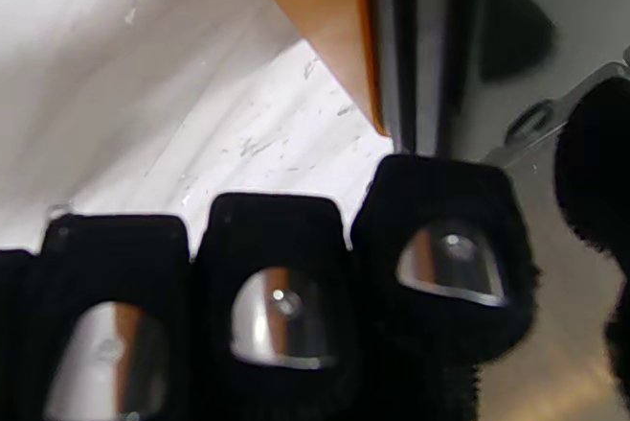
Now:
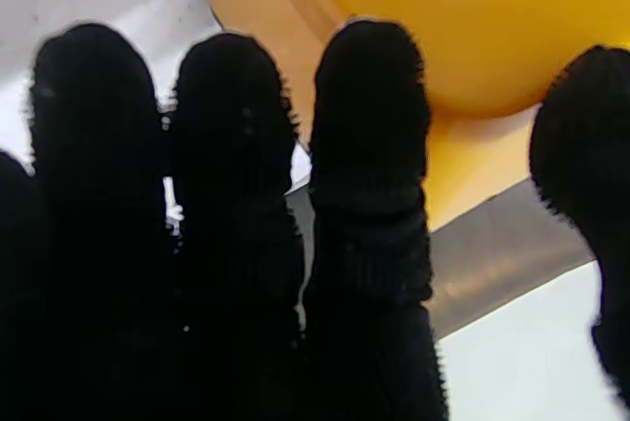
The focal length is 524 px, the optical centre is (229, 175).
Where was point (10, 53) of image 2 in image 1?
out of view
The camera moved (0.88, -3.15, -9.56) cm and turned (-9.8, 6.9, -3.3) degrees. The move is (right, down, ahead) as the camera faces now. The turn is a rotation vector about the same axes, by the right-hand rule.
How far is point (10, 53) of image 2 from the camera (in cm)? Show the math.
In image 1: out of view, so can't triangulate
Depth: about 17.2 cm
